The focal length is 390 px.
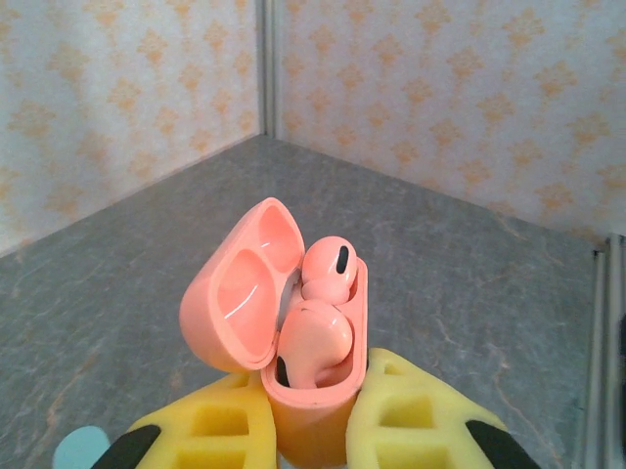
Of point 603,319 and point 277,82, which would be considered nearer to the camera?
point 603,319

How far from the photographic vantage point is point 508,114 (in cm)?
65.0

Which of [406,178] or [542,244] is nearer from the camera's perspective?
[542,244]

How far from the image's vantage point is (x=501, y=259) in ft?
1.897

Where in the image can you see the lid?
(240,293)

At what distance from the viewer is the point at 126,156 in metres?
0.657

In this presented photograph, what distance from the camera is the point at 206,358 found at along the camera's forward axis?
6.8cm

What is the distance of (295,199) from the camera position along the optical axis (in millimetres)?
688

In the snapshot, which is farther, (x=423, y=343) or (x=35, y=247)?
(x=35, y=247)

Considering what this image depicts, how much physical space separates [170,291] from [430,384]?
470mm

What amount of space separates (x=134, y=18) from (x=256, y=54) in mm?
297

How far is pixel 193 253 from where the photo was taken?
0.558 m

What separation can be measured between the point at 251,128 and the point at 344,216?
39.1 centimetres

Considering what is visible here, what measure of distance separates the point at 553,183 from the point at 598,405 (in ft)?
1.301

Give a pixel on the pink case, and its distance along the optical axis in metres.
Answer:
(313, 429), 0.071 metres

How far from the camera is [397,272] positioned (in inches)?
21.45

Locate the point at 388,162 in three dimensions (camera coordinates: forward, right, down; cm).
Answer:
(82.0, 17.2, -15.5)

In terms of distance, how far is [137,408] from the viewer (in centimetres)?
37.0

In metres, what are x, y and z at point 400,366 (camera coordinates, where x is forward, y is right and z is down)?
(0.081, 0.019, 0.028)
